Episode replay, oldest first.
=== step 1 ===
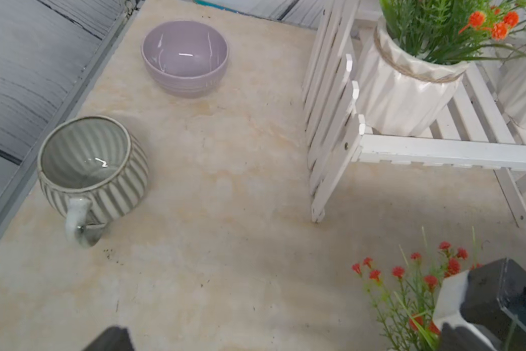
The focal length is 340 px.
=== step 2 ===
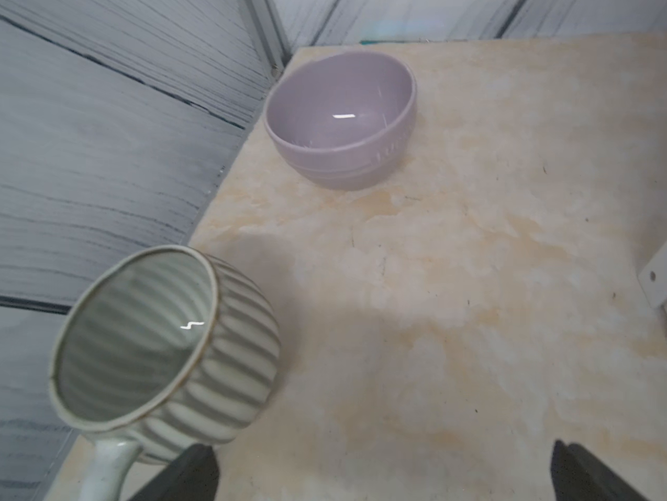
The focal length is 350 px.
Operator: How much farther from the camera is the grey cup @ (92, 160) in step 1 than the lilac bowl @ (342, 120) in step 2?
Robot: 7.5 centimeters.
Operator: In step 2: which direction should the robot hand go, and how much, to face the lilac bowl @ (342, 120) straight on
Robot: 2.6 centimeters to the left / 4.5 centimeters up.
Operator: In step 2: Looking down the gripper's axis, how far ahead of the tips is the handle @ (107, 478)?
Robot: 2.2 centimeters.
